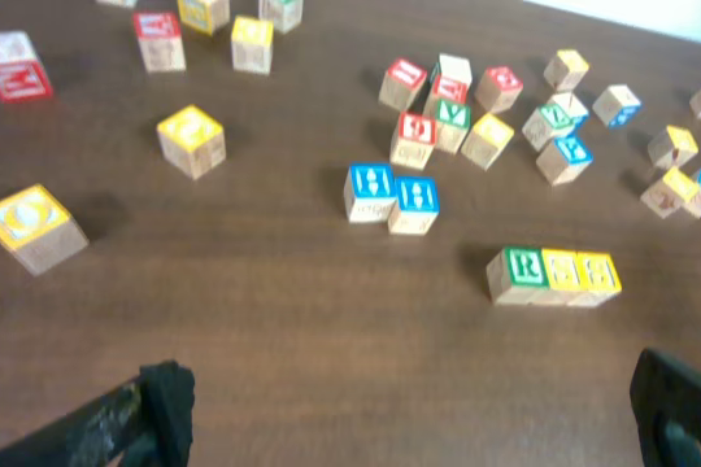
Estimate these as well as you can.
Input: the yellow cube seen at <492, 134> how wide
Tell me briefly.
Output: It's about 1.3 in across.
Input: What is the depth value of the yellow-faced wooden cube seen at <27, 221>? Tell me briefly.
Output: Its depth is about 8.8 in.
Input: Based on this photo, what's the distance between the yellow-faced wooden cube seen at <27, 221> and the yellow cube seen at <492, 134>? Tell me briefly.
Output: It's about 12.8 in.
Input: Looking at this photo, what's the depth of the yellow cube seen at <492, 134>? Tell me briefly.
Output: It's about 14.4 in away.
